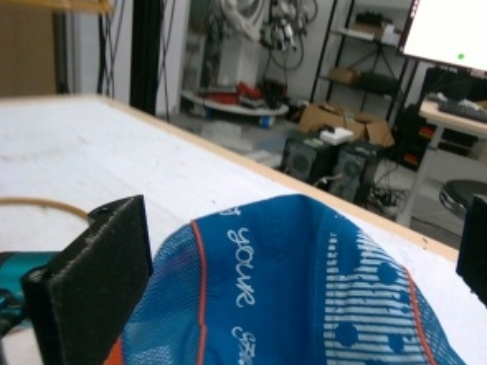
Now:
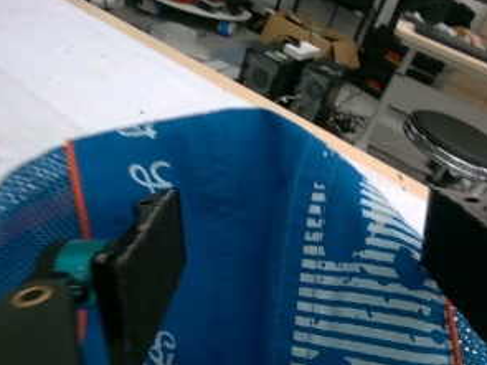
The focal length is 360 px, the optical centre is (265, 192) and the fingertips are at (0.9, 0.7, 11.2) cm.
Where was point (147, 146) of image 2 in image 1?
[236, 220]
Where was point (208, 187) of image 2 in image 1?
[270, 242]
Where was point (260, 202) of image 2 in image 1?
[301, 247]
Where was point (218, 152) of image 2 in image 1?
[275, 221]
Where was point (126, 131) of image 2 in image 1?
[223, 212]
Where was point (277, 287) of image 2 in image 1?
[313, 293]
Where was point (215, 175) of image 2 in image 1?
[274, 235]
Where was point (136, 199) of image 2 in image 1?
[231, 250]
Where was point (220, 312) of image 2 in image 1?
[281, 320]
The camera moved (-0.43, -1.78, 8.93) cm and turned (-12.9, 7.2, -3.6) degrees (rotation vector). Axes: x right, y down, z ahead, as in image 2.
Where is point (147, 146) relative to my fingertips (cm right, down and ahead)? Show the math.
Same point in image 1: (236, 220)
Lens distortion: small
Without the rotation = (236, 220) rotated by (12.9, -7.2, 3.6) degrees = (190, 135)
Disparity in x = 190 - 147 = 43 px
Pixels from centre = 190 - 265 = -75 px
Depth = (focal length · move right - pixels from centre · move ahead) / disparity = (360 · (-0.43) - (-75) · 8.93) / 43 = (-154.8 - (-669.75)) / 43 = 514.95 / 43 = 12.0 cm
Right of the camera = (x - centre x) · depth / focal length = (147 - 265) · 12.0 / 360 = -3.9 cm
Down from the camera = (y - centre y) · depth / focal length = (146 - 192) · 12.0 / 360 = -1.5 cm
Offset = (right, down, depth) - fingertips = (-3.9, -1.5, 12.0) - (0.9, 0.7, 11.2) = (-4.8, -2.2, 0.8) cm
Between the fingers? no
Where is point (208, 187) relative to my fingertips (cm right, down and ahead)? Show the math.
Same point in image 1: (270, 242)
Lens distortion: small
Without the rotation = (270, 242) rotated by (12.9, -7.2, 3.6) degrees = (224, 159)
Disparity in y = 159 - 187 = -28 px
Pixels from centre = 159 - 192 = -33 px
Depth = (focal length · move down - pixels from centre · move ahead) / disparity = (360 · (-1.78) - (-33) · 8.93) / (-28) = (-640.8 - (-294.69)) / (-28) = -346.11 / (-28) = 12.4 cm
Right of the camera = (x - centre x) · depth / focal length = (208 - 265) · 12.4 / 360 = -2.0 cm
Down from the camera = (y - centre y) · depth / focal length = (187 - 192) · 12.4 / 360 = -0.2 cm
Offset = (right, down, depth) - fingertips = (-2.0, -0.2, 12.4) - (0.9, 0.7, 11.2) = (-2.9, -0.9, 1.2) cm
Between the fingers? maybe
